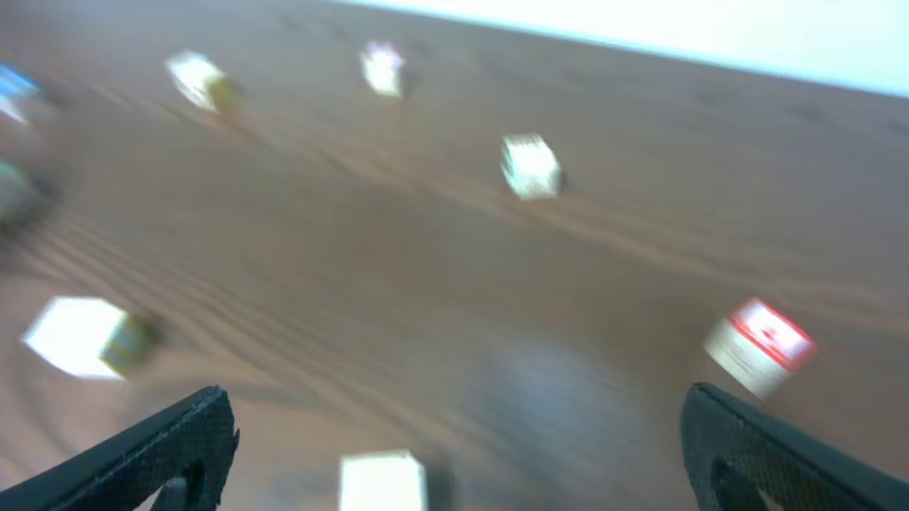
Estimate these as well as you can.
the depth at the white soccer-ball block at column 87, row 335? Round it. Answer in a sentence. The distance between the lens and the white soccer-ball block at column 87, row 335 is 24 centimetres.
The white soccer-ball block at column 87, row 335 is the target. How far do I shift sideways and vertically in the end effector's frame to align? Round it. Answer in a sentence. To line the gripper up with the white soccer-ball block at column 87, row 335 in its own frame, it should move 19 centimetres left and 7 centimetres down.
